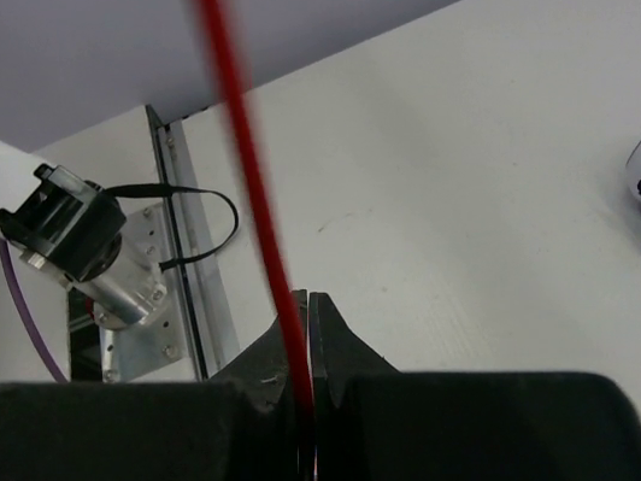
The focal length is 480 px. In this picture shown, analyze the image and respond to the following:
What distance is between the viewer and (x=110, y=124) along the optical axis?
0.657 meters

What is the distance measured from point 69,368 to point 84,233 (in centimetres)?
17.7

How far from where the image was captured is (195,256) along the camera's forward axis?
0.514m

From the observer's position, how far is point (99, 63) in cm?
59.6

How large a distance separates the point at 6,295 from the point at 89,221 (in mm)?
264

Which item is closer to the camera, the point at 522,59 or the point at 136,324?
the point at 136,324

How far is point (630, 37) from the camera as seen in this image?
539 millimetres

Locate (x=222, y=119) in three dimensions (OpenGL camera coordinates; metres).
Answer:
(-0.131, 0.161, -0.625)

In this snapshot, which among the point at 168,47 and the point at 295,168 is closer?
the point at 295,168

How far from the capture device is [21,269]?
1.837 ft

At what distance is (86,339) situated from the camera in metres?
0.480

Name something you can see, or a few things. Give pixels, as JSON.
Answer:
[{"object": "red cord", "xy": [241, 138]}]

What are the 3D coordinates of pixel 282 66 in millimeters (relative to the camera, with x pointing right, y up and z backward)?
(-55, 251, -677)

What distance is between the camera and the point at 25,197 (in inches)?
13.94

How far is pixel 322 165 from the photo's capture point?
542 mm

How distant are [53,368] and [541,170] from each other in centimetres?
52.1

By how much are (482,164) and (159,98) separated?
0.446m

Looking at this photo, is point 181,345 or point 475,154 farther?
point 475,154
